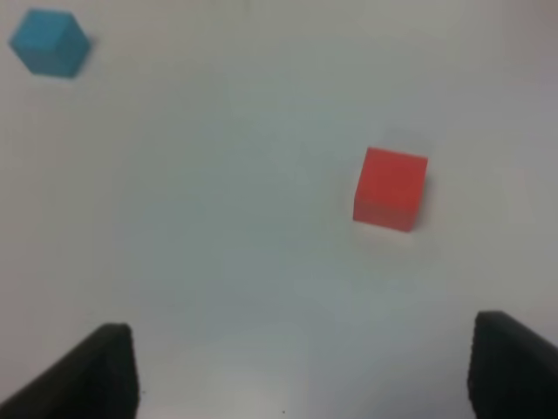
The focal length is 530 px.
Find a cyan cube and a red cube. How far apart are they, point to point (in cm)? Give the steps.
Cyan cube: at (49, 41), depth ~ 39.8 cm
Red cube: at (388, 196), depth ~ 32.0 cm
Gap in the image plane ~ 26.4 cm
Depth gap = 39.8 - 32.0 = 7.8 cm
Distance = sqrt(gap in the image plane**2 + depth gap**2) = sqrt(26.4**2 + 7.8**2) = 27.5 cm
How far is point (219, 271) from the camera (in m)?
0.342
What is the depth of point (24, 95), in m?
0.418
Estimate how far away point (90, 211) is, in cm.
36.8
